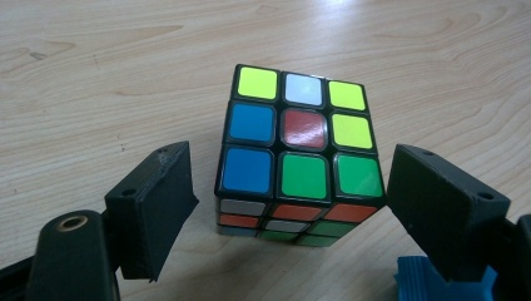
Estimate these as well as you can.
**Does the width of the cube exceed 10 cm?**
No.

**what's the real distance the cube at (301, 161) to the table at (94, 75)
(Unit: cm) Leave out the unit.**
15.5

